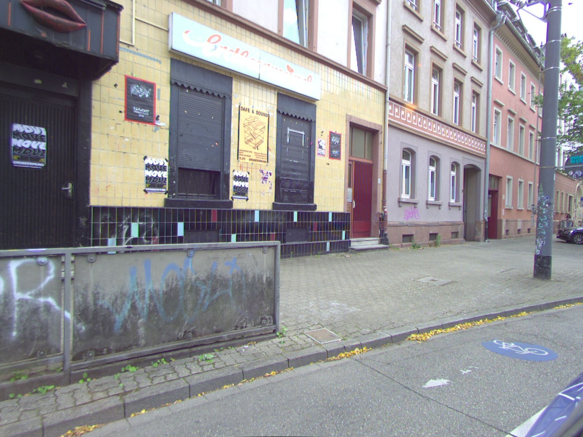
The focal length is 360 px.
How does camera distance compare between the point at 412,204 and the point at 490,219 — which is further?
the point at 490,219

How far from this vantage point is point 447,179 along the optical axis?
15485mm

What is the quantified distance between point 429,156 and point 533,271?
20.6ft

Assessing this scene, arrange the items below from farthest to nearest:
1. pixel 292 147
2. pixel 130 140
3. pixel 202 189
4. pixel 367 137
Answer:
1. pixel 367 137
2. pixel 292 147
3. pixel 202 189
4. pixel 130 140

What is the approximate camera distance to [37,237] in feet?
17.8

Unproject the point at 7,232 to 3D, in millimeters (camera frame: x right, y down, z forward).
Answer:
(-4134, 195, 5134)

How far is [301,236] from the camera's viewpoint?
30.6 feet

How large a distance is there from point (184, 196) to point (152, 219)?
0.89 metres

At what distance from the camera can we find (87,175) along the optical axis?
5.72m

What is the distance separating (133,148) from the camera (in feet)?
20.4

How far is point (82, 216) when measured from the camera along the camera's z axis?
5.67 m

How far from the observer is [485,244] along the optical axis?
16.4 metres

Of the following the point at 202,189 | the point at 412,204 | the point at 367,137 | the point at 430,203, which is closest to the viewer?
the point at 202,189

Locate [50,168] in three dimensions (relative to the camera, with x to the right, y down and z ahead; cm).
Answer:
(-376, -76, 551)

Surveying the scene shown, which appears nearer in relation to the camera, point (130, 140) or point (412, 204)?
point (130, 140)

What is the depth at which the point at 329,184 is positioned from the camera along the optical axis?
32.9ft

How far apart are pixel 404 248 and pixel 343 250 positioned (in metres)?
2.87

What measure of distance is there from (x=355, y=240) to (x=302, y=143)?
3.32 m

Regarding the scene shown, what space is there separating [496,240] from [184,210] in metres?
17.3

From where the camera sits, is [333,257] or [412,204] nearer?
[333,257]

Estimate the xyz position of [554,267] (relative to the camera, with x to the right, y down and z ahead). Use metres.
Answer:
(7.25, 1.28, 10.23)

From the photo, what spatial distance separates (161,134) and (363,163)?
675cm

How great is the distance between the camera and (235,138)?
7.73 meters
